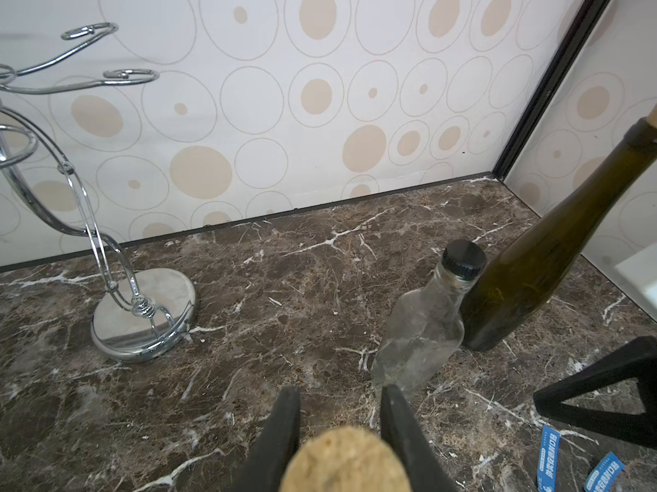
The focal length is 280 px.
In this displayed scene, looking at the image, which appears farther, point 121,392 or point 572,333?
point 572,333

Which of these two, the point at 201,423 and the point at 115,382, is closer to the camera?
the point at 201,423

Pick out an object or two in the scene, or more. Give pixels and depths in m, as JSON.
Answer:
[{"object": "cork", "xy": [343, 459], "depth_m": 0.064}, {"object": "black cap", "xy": [465, 258], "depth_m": 0.188}, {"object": "green wine bottle", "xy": [544, 256], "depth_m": 0.288}]

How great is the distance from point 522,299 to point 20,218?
2.520 ft

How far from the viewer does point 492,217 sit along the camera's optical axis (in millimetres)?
622

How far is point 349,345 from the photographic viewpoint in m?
0.42

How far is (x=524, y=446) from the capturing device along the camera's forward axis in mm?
349

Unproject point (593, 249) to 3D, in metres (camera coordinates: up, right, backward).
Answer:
(-0.007, 0.597, -0.600)

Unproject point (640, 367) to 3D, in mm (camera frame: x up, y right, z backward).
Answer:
(-69, 189, -160)

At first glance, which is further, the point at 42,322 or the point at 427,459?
the point at 42,322

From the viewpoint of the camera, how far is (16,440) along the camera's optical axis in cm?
34.1

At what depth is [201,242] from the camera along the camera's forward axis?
54.3 centimetres

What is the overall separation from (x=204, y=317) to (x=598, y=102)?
848mm

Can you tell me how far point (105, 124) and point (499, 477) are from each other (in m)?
0.70

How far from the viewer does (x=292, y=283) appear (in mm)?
493

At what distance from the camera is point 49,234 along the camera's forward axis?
0.51 meters

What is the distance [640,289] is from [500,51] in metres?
0.61

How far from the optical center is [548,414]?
0.19m
